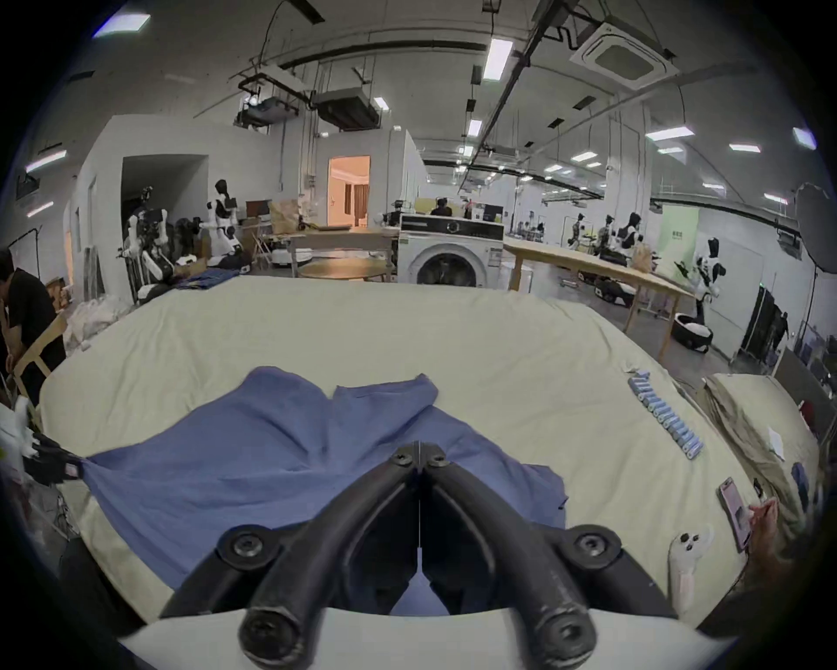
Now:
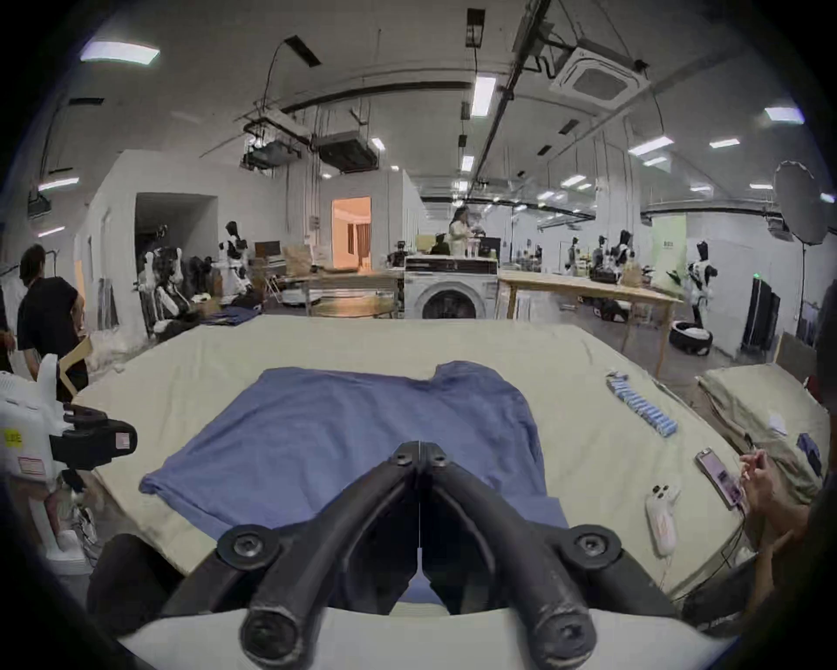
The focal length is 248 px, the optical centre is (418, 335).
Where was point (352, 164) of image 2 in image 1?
[353, 122]
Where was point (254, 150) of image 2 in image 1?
[249, 108]
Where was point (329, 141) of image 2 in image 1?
[329, 98]
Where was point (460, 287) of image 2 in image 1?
[460, 251]
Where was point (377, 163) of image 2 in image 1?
[379, 122]
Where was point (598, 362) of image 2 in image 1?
[617, 354]
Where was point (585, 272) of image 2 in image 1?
[588, 250]
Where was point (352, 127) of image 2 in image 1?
[355, 84]
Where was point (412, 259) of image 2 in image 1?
[409, 217]
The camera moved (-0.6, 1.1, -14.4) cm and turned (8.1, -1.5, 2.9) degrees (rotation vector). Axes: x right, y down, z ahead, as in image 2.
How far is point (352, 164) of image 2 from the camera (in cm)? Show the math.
In image 1: (353, 122)
Lens distortion: too large to triangulate
Depth: about 499.8 cm
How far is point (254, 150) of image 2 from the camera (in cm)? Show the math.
In image 1: (249, 108)
Lens distortion: too large to triangulate
Depth: about 365.8 cm
